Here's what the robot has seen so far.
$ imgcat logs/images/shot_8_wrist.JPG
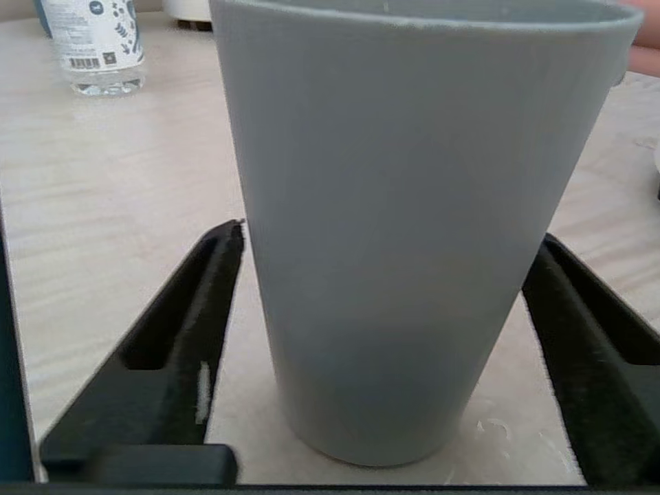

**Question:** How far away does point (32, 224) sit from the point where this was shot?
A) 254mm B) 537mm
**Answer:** A) 254mm

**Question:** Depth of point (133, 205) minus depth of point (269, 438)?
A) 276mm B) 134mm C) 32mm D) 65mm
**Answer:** B) 134mm

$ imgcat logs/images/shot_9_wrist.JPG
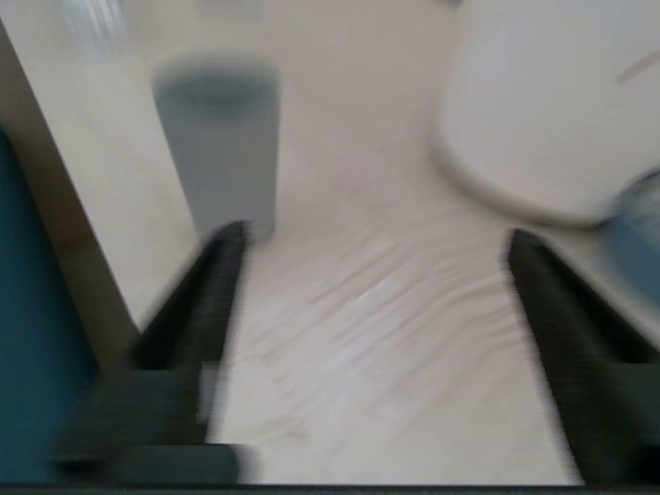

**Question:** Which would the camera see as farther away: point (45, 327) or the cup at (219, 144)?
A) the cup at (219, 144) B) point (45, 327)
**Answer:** B) point (45, 327)

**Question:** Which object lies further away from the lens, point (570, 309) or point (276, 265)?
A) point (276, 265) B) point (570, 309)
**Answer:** A) point (276, 265)

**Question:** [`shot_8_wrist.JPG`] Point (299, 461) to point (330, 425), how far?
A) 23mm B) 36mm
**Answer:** A) 23mm

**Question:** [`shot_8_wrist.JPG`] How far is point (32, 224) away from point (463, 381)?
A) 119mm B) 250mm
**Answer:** B) 250mm

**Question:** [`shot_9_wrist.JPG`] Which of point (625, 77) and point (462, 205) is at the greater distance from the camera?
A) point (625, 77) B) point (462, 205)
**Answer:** B) point (462, 205)

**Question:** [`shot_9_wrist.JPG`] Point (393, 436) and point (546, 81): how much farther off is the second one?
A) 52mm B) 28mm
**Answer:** A) 52mm

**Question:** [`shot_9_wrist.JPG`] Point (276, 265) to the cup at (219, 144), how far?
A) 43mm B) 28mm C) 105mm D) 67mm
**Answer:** C) 105mm

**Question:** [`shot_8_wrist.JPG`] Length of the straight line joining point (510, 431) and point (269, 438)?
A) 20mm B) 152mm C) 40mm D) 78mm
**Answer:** D) 78mm

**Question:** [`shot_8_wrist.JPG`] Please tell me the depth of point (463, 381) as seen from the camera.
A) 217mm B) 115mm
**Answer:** B) 115mm

